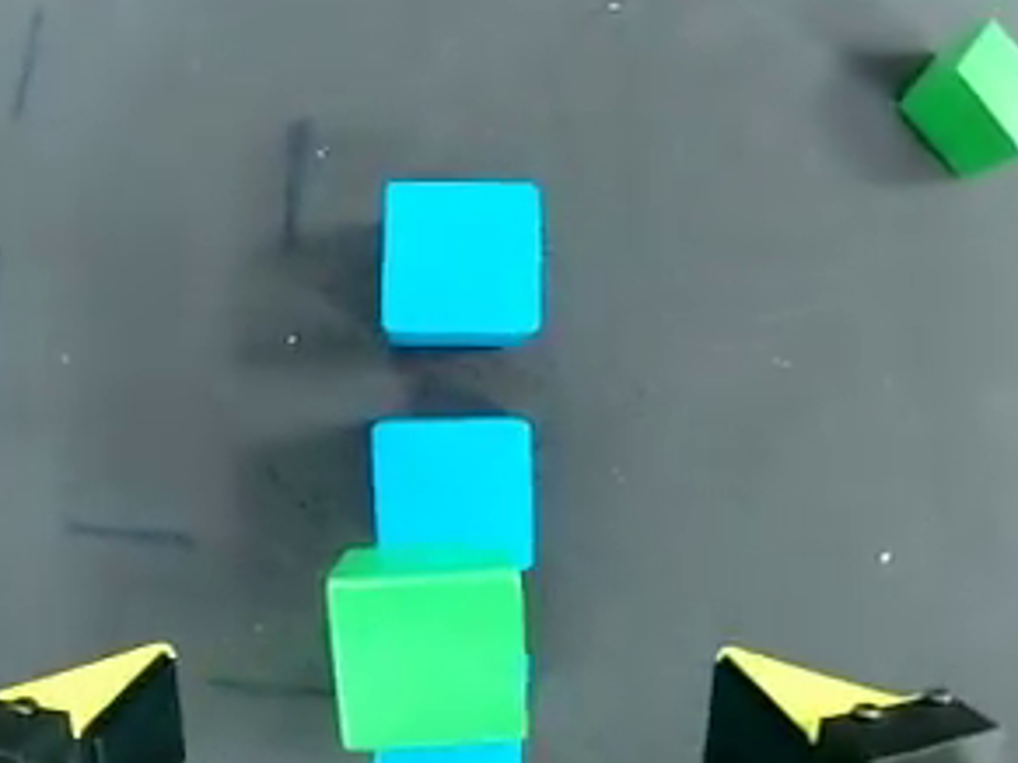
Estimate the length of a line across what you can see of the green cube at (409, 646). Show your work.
True size ≈ 3.0 cm
Endpoints: (334, 652), (522, 638)
Size in the image = √((522 − 334)² + (652 − 638)²) = 189 px
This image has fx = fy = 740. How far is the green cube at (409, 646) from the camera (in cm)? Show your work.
Distance = focal length × true size / size in the image = 740 × 3.0 / 189 = 11.7 cm
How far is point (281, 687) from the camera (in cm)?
16.7
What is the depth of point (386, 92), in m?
0.17
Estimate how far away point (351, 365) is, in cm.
16.9
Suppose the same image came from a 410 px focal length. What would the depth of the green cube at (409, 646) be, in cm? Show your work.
Distance = focal length × true size / size in the image = 410 × 3.0 / 189 = 6.5 cm
